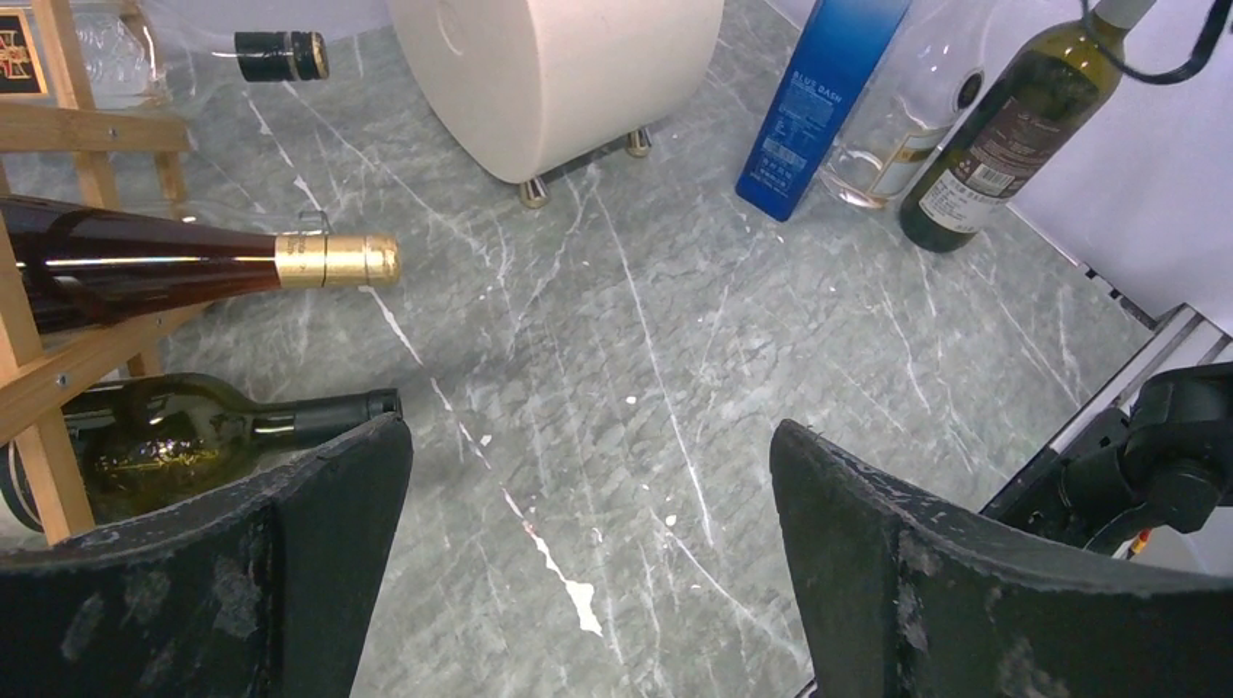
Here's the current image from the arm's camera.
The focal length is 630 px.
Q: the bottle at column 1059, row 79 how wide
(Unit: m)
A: Somewhere near 0.071 m.
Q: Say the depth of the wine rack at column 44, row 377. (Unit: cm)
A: About 25.8 cm.
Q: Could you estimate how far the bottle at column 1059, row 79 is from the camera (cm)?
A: Somewhere near 45.5 cm.
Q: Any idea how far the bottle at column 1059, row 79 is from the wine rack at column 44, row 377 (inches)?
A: It's about 24.9 in.
